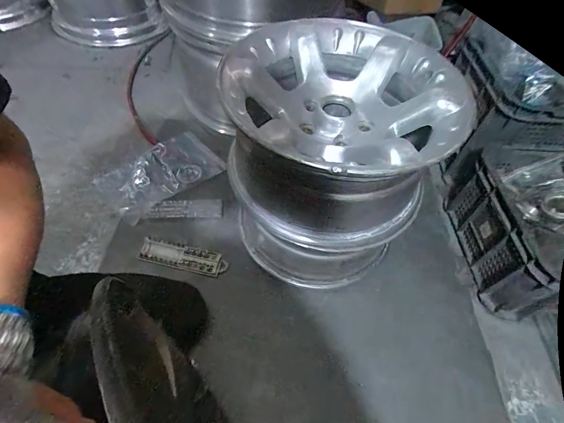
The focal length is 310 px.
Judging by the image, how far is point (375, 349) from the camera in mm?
646

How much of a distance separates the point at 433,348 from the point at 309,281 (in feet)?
0.98

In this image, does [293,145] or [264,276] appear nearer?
[293,145]

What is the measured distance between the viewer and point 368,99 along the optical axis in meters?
0.58

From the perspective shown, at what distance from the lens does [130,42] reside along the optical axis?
1.22m

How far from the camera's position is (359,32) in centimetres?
62.7

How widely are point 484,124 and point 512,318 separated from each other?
45.5 cm

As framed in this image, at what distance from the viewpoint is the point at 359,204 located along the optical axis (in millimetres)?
479

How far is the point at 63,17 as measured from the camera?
117.0 cm

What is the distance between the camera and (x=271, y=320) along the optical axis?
2.181 feet

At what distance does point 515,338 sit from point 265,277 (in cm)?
55.7

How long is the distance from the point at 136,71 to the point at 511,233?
126.6cm

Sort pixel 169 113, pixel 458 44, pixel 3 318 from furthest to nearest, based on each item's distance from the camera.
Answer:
pixel 169 113
pixel 458 44
pixel 3 318

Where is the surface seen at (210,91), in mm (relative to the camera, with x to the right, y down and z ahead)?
(-219, -366, 934)

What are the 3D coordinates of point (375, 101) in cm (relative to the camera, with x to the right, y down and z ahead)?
(17.8, -20.9, 58.1)

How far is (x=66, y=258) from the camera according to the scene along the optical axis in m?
0.71

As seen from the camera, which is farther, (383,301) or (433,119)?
(383,301)

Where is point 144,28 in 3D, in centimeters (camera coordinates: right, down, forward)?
(-55.3, -73.7, 123.1)

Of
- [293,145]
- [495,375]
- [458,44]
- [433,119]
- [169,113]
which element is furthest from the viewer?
[169,113]

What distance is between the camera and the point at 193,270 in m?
0.70

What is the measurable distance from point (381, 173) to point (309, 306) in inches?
15.41

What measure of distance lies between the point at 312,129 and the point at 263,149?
0.575 ft

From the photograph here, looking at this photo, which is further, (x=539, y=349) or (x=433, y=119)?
(x=539, y=349)
